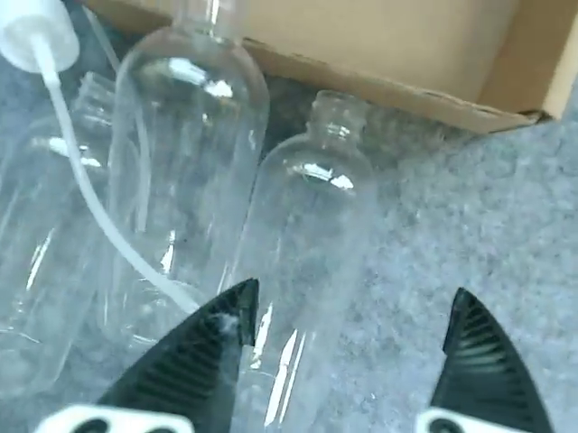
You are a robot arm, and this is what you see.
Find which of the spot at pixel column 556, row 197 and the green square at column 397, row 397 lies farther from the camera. no green square in view
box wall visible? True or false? true
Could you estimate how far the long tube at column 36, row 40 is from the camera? 13.1 centimeters
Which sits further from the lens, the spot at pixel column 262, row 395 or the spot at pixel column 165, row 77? the spot at pixel column 262, row 395
